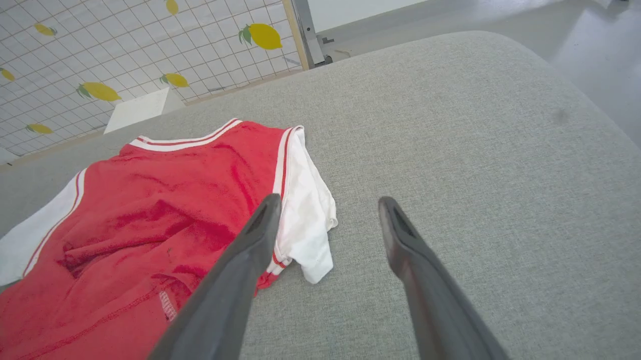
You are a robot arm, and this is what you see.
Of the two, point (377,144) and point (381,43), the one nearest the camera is point (377,144).
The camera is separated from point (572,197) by 20 centimetres.
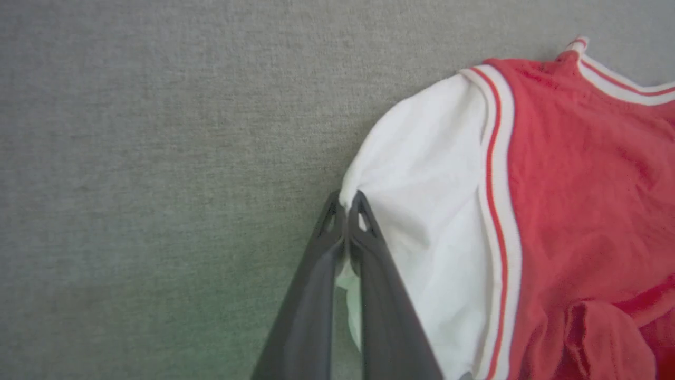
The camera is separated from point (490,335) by 12 centimetres.
